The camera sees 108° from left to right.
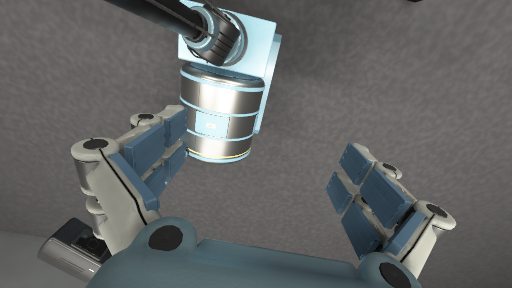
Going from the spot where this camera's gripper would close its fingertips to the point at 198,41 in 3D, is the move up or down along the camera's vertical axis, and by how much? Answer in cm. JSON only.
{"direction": "up", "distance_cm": 29.3}

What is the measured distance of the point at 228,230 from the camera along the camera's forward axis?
224.8 cm

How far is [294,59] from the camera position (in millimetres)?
1381

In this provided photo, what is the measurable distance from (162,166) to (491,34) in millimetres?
2154

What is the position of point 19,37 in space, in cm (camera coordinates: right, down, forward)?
(-172.3, -77.6, 137.1)

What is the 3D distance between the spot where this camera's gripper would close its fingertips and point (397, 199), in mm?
88

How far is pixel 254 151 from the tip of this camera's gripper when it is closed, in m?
1.60

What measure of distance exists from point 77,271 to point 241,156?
0.74 metres

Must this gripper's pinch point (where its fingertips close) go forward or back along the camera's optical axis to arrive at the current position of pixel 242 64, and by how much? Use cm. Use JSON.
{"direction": "forward", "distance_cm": 69.7}

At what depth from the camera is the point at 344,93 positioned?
1481 millimetres

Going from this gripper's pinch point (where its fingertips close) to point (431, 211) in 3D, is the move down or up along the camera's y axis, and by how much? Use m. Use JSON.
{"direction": "down", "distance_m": 0.023}

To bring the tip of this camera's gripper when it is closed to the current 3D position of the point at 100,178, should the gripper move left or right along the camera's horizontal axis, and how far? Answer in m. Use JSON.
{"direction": "left", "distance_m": 0.061}

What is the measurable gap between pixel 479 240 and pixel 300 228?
6.857ft

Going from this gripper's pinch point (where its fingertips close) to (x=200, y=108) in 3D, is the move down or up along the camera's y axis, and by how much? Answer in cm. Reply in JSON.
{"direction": "up", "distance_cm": 16.9}

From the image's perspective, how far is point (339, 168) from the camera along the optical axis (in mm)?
1800

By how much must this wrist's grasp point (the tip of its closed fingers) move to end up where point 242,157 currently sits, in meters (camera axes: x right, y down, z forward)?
(-0.082, 0.070, 0.920)

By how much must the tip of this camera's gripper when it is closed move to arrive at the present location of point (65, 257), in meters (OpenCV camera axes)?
(-0.420, 0.240, 0.260)

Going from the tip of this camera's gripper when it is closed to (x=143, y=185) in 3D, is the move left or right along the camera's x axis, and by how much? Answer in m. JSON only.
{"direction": "left", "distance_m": 0.043}

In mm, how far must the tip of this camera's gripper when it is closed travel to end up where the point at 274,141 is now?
1551

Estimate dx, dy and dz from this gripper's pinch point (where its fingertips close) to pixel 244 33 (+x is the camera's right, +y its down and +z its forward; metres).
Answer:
(-0.051, -0.445, 0.598)
